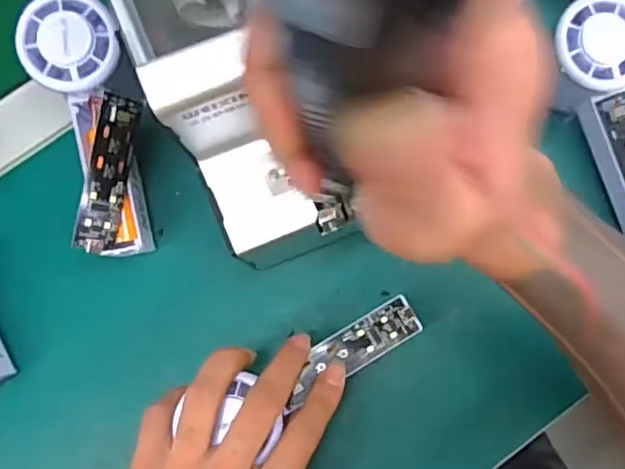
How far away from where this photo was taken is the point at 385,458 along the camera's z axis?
0.363 metres

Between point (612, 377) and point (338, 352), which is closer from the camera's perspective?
point (612, 377)

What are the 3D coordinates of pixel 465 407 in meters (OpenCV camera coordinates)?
(0.101, 0.114, 0.365)

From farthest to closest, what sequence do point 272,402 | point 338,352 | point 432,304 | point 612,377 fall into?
point 432,304, point 338,352, point 272,402, point 612,377

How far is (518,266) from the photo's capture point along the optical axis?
7.86 inches

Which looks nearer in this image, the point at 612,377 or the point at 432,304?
the point at 612,377

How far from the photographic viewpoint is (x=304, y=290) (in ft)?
1.258

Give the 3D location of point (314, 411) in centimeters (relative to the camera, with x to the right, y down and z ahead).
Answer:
(0.2, 9.8, 31.6)

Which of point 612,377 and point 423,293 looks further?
point 423,293

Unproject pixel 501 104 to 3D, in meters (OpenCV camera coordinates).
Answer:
(0.046, -0.031, 0.138)

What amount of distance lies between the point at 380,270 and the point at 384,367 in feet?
0.211

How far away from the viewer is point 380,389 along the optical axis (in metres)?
0.370

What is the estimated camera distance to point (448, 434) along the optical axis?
36.4 cm

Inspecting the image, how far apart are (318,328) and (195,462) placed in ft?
0.395

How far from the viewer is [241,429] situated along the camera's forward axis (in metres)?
0.294

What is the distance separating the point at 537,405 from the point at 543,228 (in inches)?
7.83

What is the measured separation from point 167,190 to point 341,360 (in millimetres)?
165

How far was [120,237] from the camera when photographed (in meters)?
0.375

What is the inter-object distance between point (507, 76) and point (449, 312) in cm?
25.9

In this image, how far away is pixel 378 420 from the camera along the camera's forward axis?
367mm

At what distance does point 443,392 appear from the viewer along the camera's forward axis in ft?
1.210

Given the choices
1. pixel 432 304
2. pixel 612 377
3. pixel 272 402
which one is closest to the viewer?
pixel 612 377

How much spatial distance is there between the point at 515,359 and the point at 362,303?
0.352 feet
